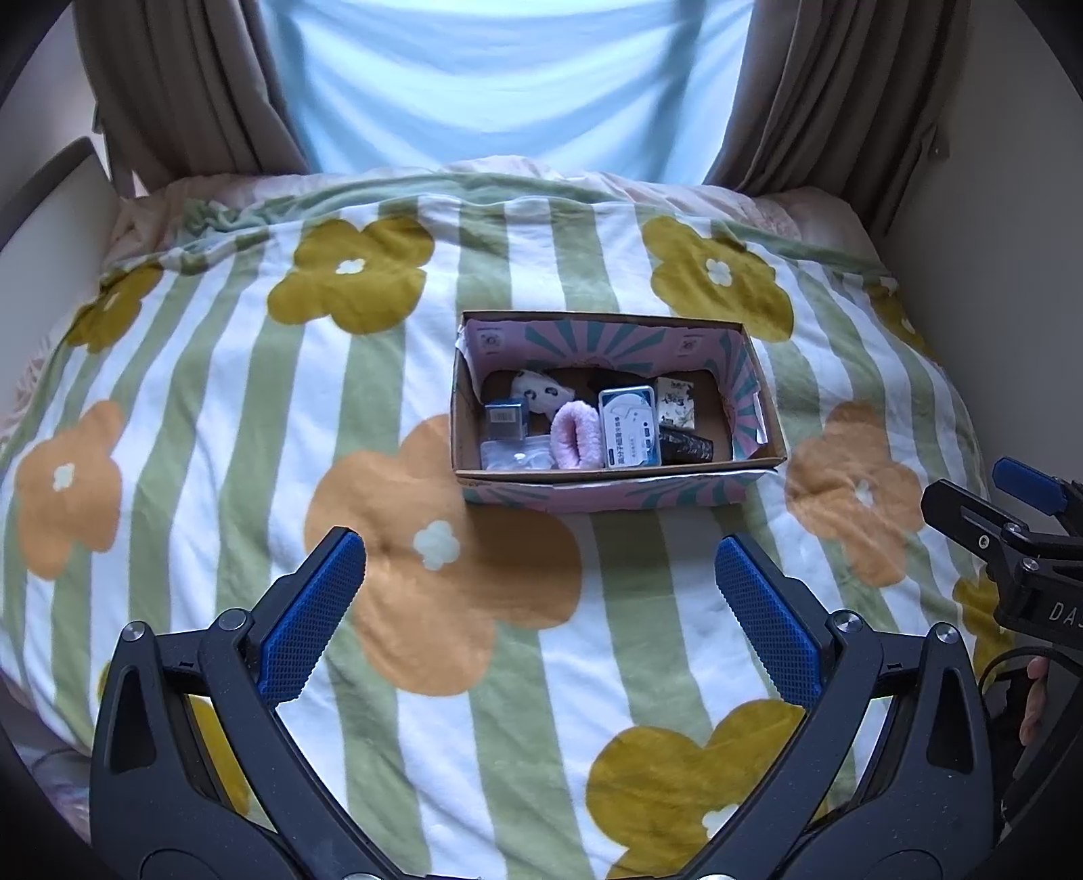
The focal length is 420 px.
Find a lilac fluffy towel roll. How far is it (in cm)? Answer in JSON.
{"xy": [577, 426], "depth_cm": 43.2}
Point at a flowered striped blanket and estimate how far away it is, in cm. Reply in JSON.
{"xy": [550, 698], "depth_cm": 33.2}
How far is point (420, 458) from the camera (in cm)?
45.3
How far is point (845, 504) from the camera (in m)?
0.465
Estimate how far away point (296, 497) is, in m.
0.401
